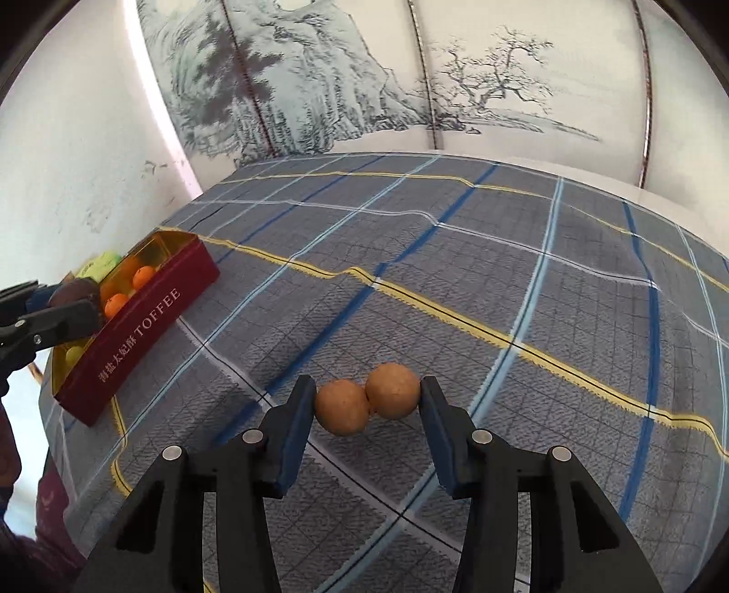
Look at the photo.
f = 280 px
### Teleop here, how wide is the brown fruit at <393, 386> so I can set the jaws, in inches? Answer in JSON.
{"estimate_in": 0.9}

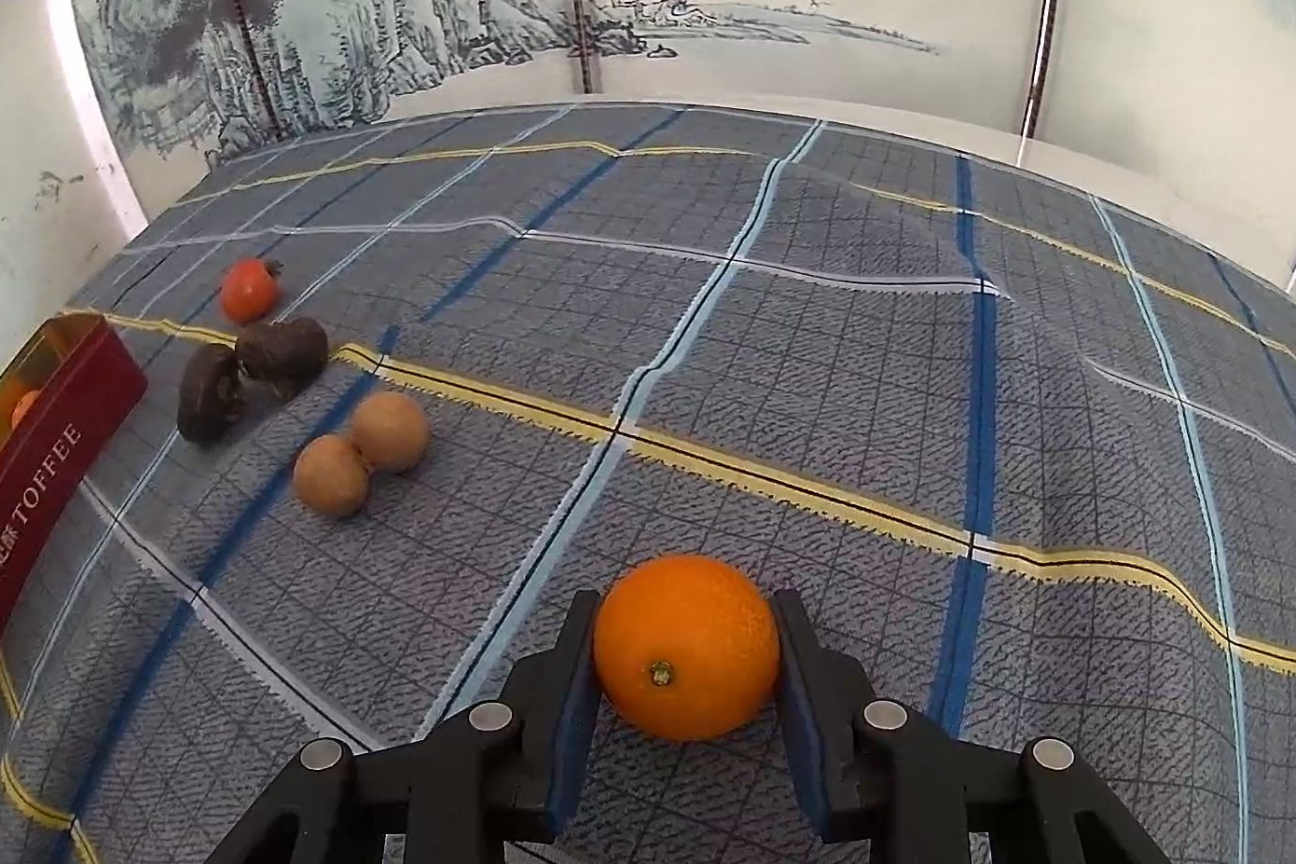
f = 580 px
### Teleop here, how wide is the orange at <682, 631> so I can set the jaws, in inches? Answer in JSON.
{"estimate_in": 1.3}

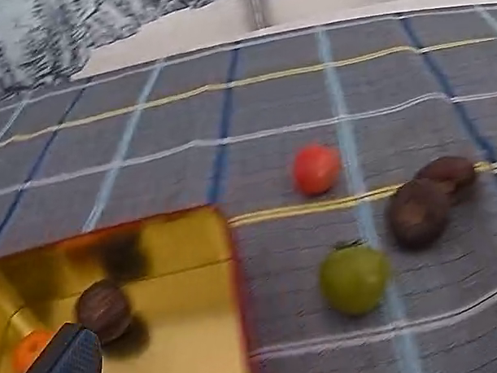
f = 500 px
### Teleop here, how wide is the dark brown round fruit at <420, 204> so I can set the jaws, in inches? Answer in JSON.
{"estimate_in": 1.7}

